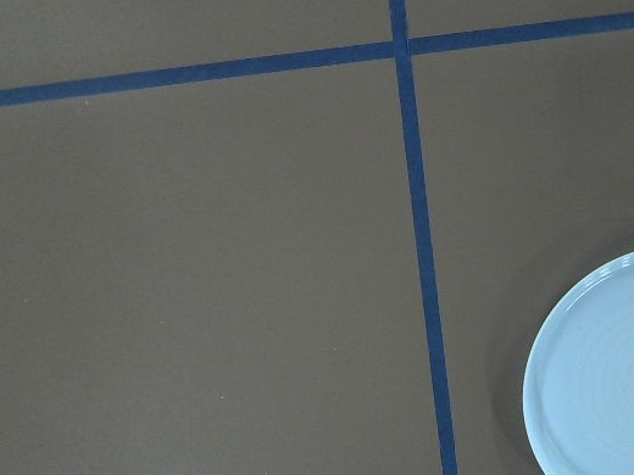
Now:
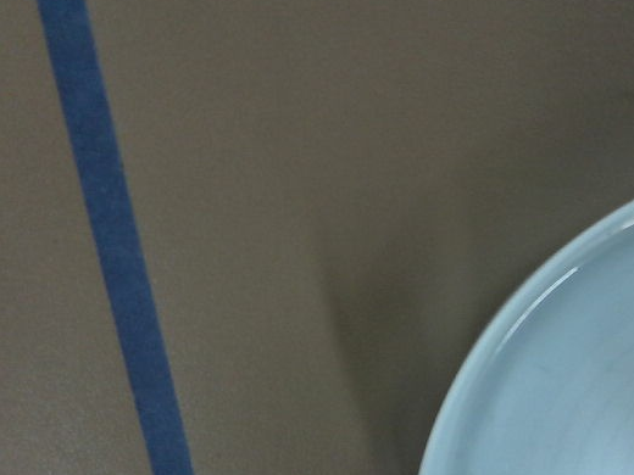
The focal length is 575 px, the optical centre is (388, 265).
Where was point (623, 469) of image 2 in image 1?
[621, 379]
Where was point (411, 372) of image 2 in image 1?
[529, 333]
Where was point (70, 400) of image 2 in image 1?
[395, 335]
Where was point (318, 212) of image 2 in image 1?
[495, 266]
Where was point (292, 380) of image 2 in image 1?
[481, 333]
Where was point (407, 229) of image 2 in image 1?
[530, 274]
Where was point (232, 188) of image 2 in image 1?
[463, 256]
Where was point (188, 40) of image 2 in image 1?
[452, 202]
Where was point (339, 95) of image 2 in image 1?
[506, 222]
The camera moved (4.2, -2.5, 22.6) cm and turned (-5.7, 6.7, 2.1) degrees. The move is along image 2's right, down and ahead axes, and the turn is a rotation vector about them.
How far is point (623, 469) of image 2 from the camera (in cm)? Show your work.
Match in image 1: (621, 379)
Lens distortion: small
Corrected for the turn = (621, 379) rotated by (5.7, -6.7, -2.1) degrees = (546, 310)
Disparity in y = 310 − 469 = -159 px
Pixels from centre = 310 − 265 = 45 px
Depth = (focal length × move down − pixels from centre × move ahead) / disparity = (575 × (-2.5) − 45 × 22.6) / (-159) = (-1437.5 − 1017) / (-159) = -2454.5 / (-159) = 15.4 cm
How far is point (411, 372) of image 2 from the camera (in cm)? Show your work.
Match in image 1: (529, 333)
Lens distortion: small
Corrected for the turn = (529, 333) rotated by (5.7, -6.7, -2.1) degrees = (460, 271)
Disparity in y = 271 − 372 = -101 px
Pixels from centre = 271 − 265 = 6 px
Depth = (focal length × move down − pixels from centre × move ahead) / disparity = (575 × (-2.5) − 6 × 22.6) / (-101) = (-1437.5 − 135.6) / (-101) = -1573.1 / (-101) = 15.6 cm
